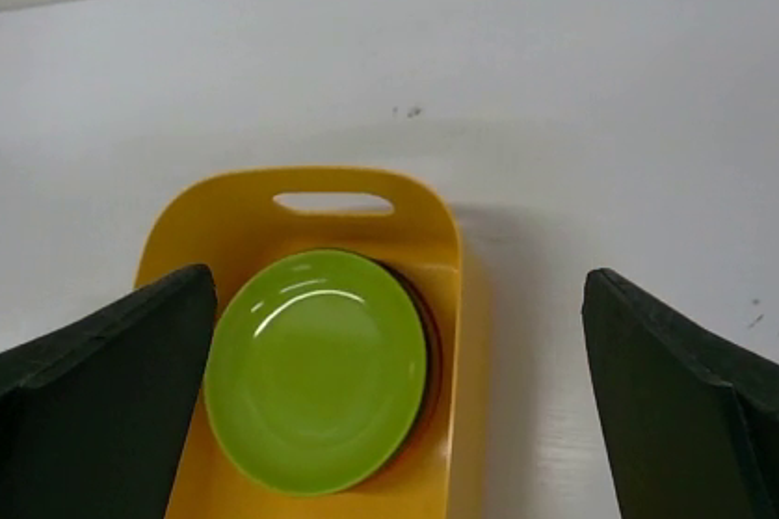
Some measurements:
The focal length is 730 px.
1. The lime plate at (318, 358): still ahead of the fingertips after they advance 5.8 centimetres in the direction they face?
Yes.
2. Sideways distance, fingertips to the lime plate at (318, 358)?
The sideways correction needed to align the end effector with the lime plate at (318, 358) is 6.1 centimetres to the left.
